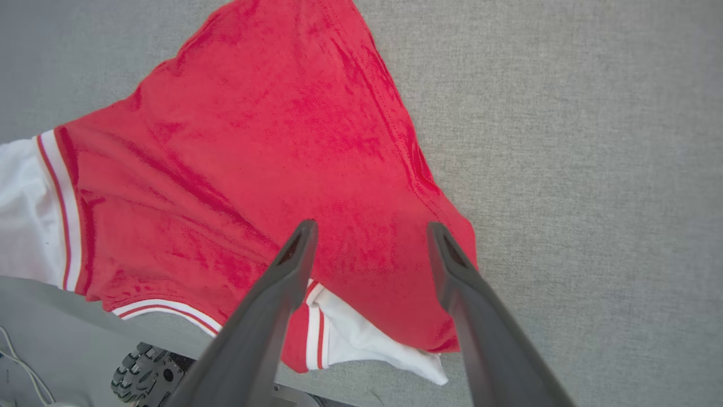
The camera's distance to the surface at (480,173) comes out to 17.8 centimetres.
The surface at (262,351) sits 6.1 centimetres from the camera.
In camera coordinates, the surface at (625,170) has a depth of 16.2 centimetres.
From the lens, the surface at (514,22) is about 17.5 centimetres away.
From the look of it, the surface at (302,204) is 19.9 centimetres from the camera.
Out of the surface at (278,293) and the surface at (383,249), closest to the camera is the surface at (278,293).
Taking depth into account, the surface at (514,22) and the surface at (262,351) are 22.4 centimetres apart.
